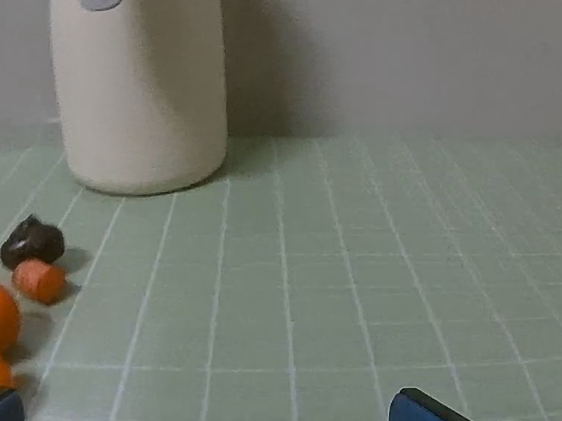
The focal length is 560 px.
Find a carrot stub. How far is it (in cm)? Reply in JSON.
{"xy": [41, 279], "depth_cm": 28.4}
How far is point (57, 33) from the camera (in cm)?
36.3
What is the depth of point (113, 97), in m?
0.362
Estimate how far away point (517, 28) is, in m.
0.433
